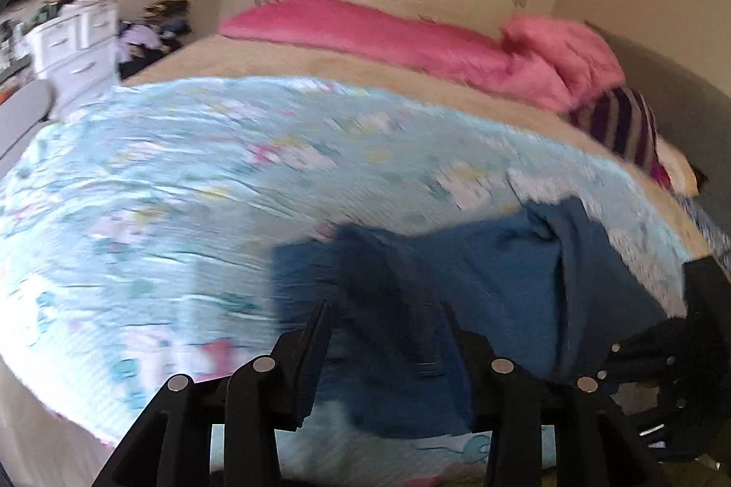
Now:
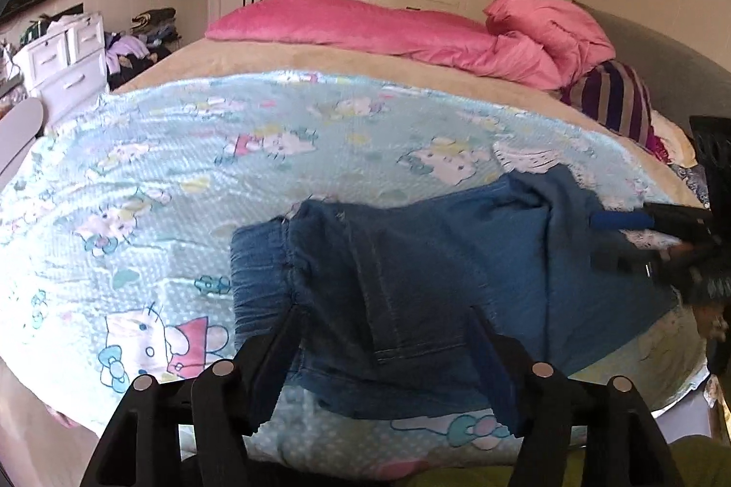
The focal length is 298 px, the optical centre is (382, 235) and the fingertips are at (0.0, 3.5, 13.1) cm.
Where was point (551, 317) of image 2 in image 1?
[562, 353]
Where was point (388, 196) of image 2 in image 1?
[410, 220]
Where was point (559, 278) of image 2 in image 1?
[569, 316]
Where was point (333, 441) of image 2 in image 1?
[358, 459]
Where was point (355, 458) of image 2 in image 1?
[378, 474]
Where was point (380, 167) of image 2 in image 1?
[401, 189]
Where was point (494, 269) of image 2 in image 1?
[512, 303]
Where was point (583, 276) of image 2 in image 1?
[590, 313]
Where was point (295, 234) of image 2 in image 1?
[336, 254]
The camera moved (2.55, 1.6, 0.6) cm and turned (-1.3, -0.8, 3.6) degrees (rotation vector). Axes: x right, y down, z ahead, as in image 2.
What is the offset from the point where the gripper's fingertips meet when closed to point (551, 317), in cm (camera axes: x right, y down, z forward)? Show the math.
Same point in image 1: (562, 353)
Lens distortion: too large to triangulate
Estimated depth: about 20.7 cm
Right of the camera: about 13.7 cm
Down from the camera: about 6.6 cm
From the fingertips = (right, down, depth) - fingertips = (13.7, 6.6, 20.7) - (0.0, 3.5, 13.1) = (13.7, 3.1, 7.6) cm
Between the fingers? no
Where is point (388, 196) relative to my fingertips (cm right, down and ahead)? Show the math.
Same point in image 1: (410, 220)
Lens distortion: small
Corrected for the turn = (410, 220) rotated by (1.3, 0.8, -3.6) degrees = (413, 211)
Shift in x = 413 - 388 = 25 px
Pixels from centre = 413 - 382 = 31 px
Depth = (focal length * move right - pixels from centre * move ahead) / shift = (298 * 2.55 - 31 * 0.6) / 25 = (759.9 - 18.6) / 25 = 741.3 / 25 = 29.7 cm
Right of the camera = (x - centre x) * depth / focal length = (388 - 382) * 29.7 / 298 = 0.6 cm
Down from the camera = (y - centre y) * depth / focal length = (196 - 235) * 29.7 / 298 = -3.9 cm
From the fingertips = (right, down, depth) - fingertips = (0.6, -3.9, 29.7) - (0.0, 3.5, 13.1) = (0.6, -7.4, 16.6) cm
Between the fingers? no
